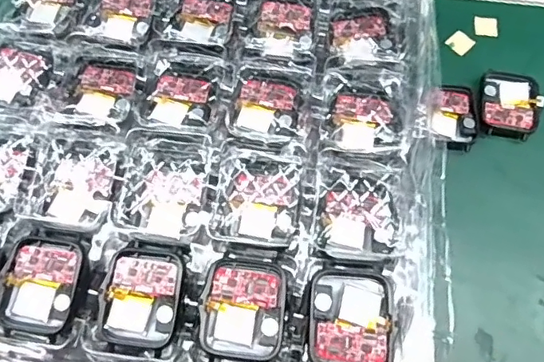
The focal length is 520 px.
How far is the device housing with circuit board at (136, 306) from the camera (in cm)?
24.4
